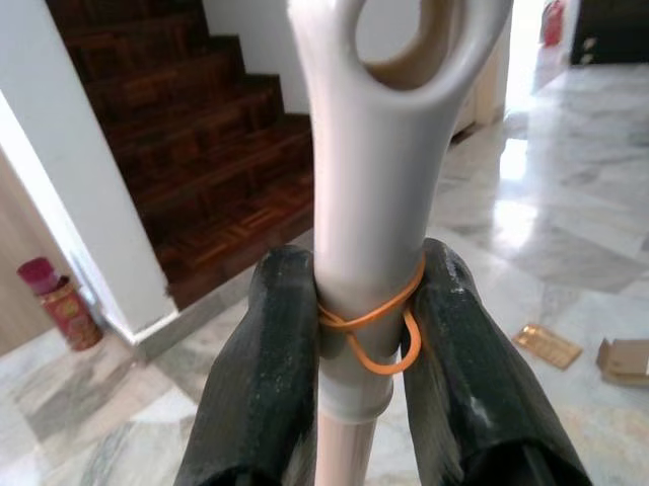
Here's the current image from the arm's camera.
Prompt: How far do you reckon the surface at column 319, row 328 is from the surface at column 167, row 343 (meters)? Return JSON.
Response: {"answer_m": 1.258}

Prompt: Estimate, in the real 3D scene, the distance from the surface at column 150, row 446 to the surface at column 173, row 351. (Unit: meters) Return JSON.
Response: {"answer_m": 0.297}

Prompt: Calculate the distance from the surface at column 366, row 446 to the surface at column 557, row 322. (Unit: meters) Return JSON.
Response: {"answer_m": 1.151}

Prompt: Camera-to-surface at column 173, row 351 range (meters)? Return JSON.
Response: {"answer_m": 1.209}

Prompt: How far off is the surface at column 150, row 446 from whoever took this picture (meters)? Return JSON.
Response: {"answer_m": 0.957}

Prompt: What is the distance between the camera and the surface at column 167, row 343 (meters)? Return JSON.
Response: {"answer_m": 1.207}

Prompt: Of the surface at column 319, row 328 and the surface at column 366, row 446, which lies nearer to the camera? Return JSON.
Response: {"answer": "surface at column 319, row 328"}

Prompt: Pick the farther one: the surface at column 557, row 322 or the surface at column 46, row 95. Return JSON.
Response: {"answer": "surface at column 557, row 322"}

